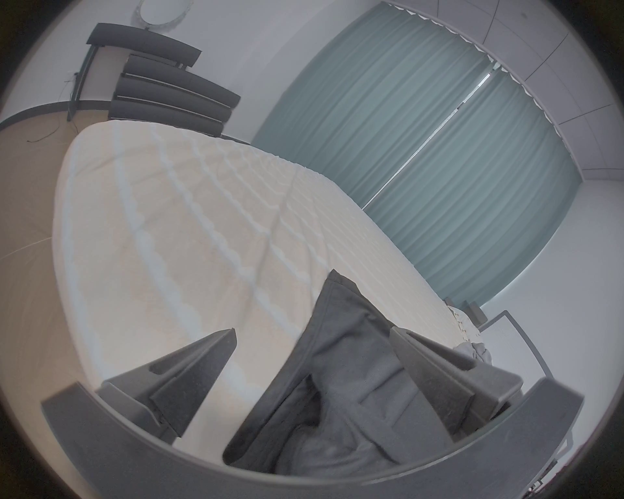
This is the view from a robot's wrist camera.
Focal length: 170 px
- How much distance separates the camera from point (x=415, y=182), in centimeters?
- Maybe 134.6 centimeters.
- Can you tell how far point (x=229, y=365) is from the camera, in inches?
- Its depth is about 4.3 inches.
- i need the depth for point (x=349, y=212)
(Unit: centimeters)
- Roughly 82.4 centimeters from the viewpoint.
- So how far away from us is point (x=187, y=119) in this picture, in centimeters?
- That's 110.5 centimeters.
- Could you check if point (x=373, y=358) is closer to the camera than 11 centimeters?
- No
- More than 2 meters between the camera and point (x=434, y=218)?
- No
